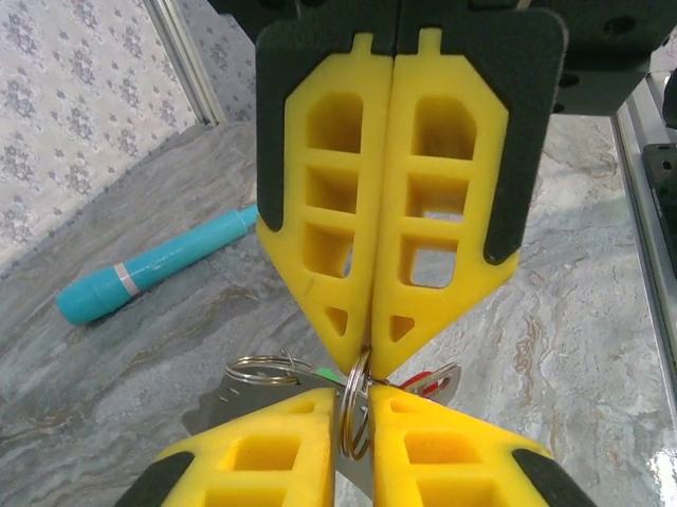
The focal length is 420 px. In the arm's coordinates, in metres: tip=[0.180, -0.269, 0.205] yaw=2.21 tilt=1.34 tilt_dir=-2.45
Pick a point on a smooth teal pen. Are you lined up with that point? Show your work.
Smooth teal pen: at (97, 295)
Spot straight below the gripper: below the image
Offset right in the image ≈ -0.286 m
Offset up in the image ≈ 0.237 m
Image right, in the arm's axes = (cos(yaw), sin(yaw)) = (cos(2.21), sin(2.21)) = (-0.597, 0.803)
Image up, in the arm's axes = (-sin(yaw), cos(yaw)) = (-0.803, -0.597)
Move = offset right × image right + offset up × image up = -0.286 × (-0.597, 0.803) + 0.237 × (-0.803, -0.597) = (-0.020, -0.371) m
New position = tip + move = (0.180, -0.269) + (-0.020, -0.371) = (0.160, -0.640) m
Length of the move = √((-0.020)² + (-0.371)²) = 0.372 m
Lined up (within 0.02 m)? 0.372 ≥ 0.02, so no
